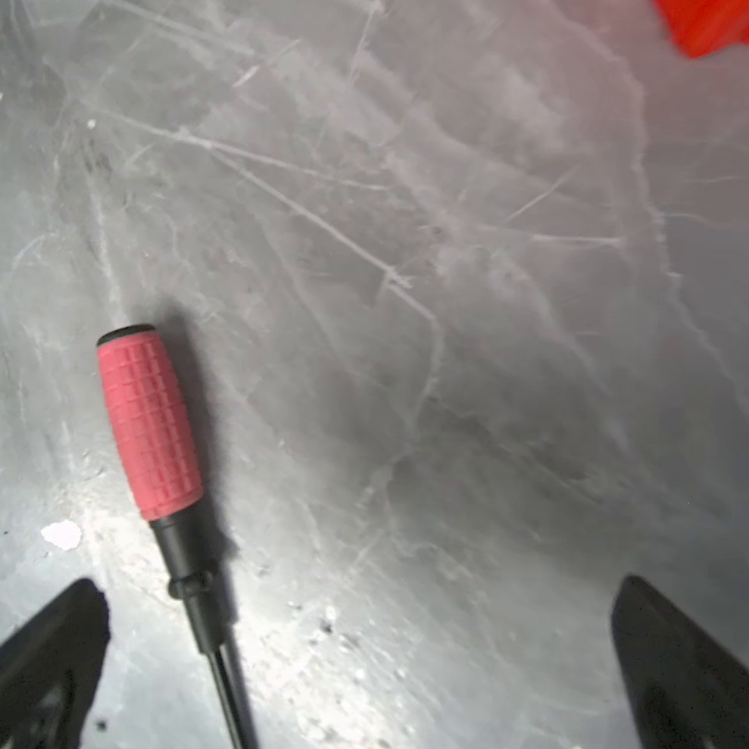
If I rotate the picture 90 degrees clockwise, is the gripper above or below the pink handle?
below
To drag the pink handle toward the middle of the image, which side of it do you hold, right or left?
right
